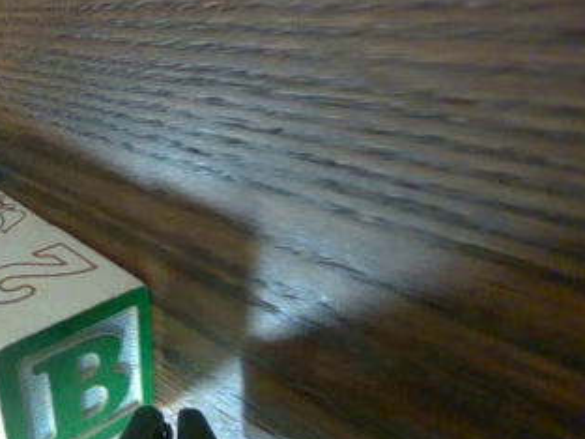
How far is the point at (x=204, y=432) from me, looking through this camera? Reply in plain English.
Answer:
Estimated at 8.1 cm.
Distance from the point at (x=204, y=432) to the point at (x=172, y=124)? Reply in plain English.
Answer:
roughly 4.3 cm
What's the distance to the point at (x=391, y=269) from the camera position? Reply in plain English.
Answer:
Estimated at 6.9 cm.
Relative to the camera, is the point at (x=32, y=264) nearer than the point at (x=438, y=344)?
Answer:
No
Could you estimate how far the point at (x=301, y=206) is from the camera? Reply in plain English.
Answer:
Roughly 7.5 cm from the viewpoint.
Estimate the camera's range to the point at (x=376, y=303). Reply in plain English.
Answer:
7.2 cm, roughly.
What's the range from the camera to the point at (x=172, y=124)? Reply in plain English.
Answer:
8.5 cm or so.
Quick check: how far is the point at (x=376, y=303) from the point at (x=301, y=206)? Reply in plain English.
Answer:
Just about 1.4 cm.
